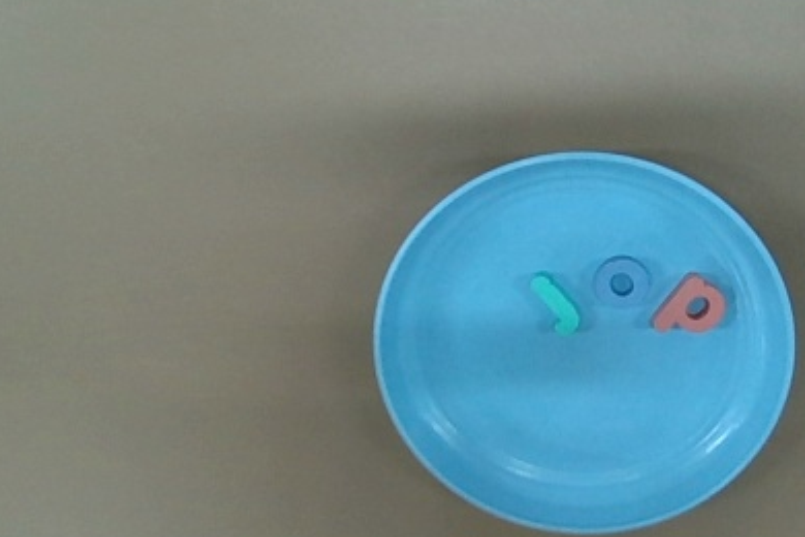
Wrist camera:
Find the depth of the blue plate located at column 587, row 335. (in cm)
38.8 centimetres, roughly.

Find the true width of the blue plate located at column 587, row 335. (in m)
0.194 metres wide.

